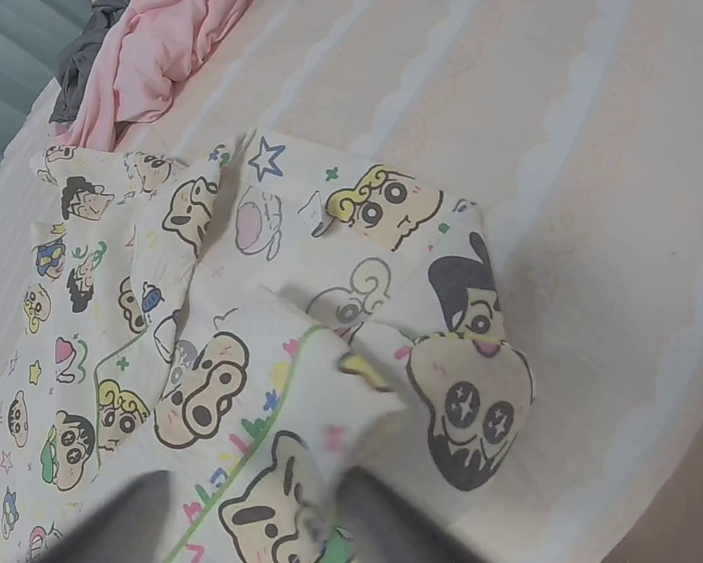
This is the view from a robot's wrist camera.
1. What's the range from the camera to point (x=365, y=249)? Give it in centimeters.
It's roughly 15.0 cm from the lens.
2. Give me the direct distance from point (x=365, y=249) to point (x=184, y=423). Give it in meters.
Around 0.104 m.
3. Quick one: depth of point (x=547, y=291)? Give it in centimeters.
12.4 cm from the camera.
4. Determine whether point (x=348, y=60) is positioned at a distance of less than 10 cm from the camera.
nope
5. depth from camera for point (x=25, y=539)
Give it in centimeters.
16.9 cm from the camera.
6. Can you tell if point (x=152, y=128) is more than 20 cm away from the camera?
yep
